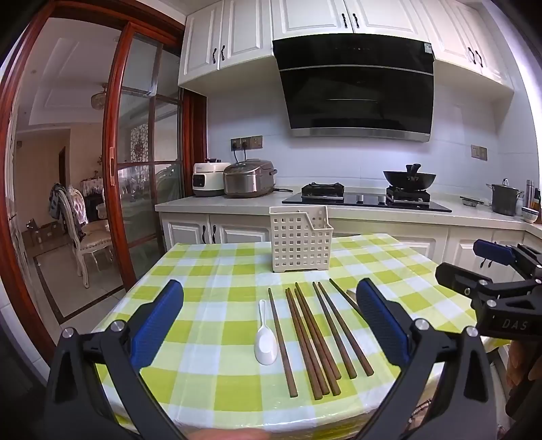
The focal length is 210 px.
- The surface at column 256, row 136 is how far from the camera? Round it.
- approximately 142 centimeters
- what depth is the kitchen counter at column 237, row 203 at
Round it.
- approximately 100 centimeters
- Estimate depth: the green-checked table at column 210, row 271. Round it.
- approximately 51 centimeters
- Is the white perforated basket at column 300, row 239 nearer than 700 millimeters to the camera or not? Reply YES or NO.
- YES
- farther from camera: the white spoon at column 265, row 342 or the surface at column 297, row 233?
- the surface at column 297, row 233
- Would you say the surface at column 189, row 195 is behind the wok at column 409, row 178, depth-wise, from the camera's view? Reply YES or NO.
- YES
